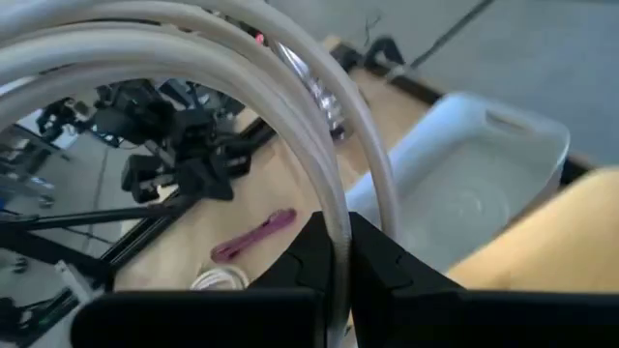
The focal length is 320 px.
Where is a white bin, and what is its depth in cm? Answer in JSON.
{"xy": [478, 159], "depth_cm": 37.9}
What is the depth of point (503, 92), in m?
1.38
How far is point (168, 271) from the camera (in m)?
0.60
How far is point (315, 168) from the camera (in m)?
0.08
